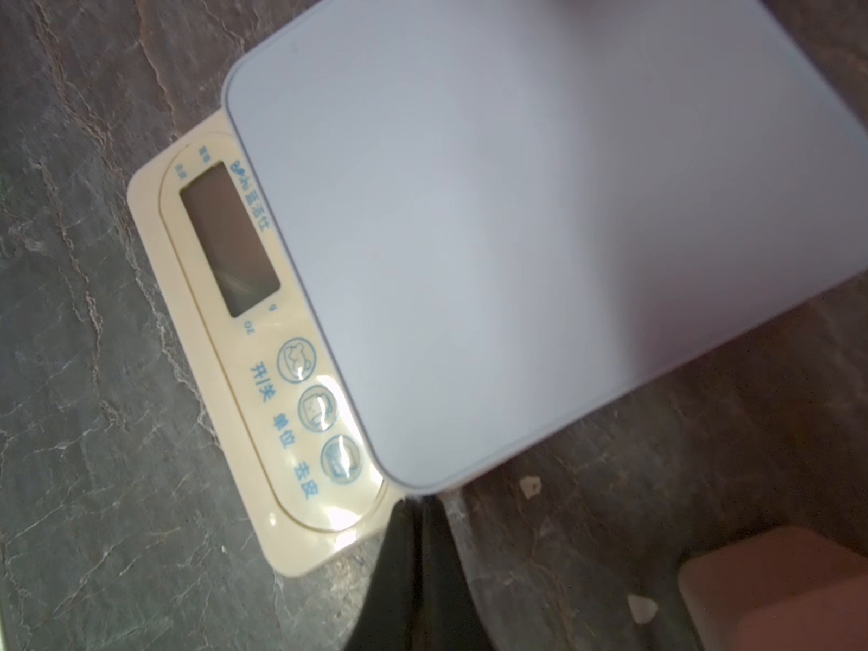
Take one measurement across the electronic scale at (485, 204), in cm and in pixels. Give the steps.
True size ~ 18.3 cm
Edges: (186, 354), (783, 32)
Size in pixels = sqrt((783 - 186)**2 + (354 - 32)**2) = 678 px
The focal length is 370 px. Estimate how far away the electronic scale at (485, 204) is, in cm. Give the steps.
Depth = focal length * true size / size in pixels = 370 * 18.3 / 678 = 10.0 cm
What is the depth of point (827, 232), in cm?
8.3
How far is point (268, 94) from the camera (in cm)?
10.5
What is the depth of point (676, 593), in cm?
11.6
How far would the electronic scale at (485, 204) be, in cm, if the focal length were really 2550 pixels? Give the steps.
Depth = focal length * true size / size in pixels = 2550 * 18.3 / 678 = 68.8 cm
